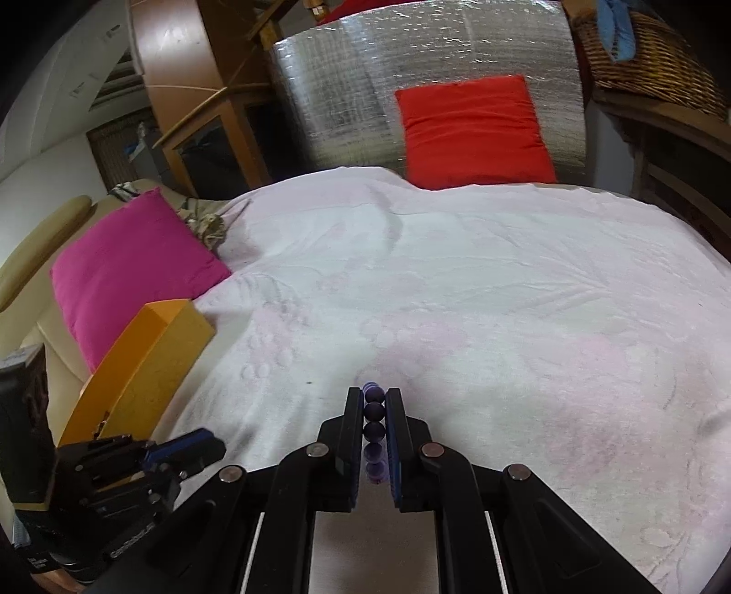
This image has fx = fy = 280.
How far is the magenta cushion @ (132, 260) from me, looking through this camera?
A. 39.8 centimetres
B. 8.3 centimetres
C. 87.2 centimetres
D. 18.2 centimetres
A
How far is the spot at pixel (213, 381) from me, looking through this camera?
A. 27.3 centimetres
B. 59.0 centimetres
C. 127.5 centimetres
A
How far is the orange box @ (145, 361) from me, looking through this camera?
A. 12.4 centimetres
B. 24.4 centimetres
B
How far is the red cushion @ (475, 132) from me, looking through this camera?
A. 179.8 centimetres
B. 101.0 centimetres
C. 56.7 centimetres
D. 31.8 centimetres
C
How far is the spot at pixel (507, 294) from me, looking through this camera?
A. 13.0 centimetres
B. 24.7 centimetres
B
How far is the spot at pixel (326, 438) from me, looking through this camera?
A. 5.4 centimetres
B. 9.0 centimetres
B
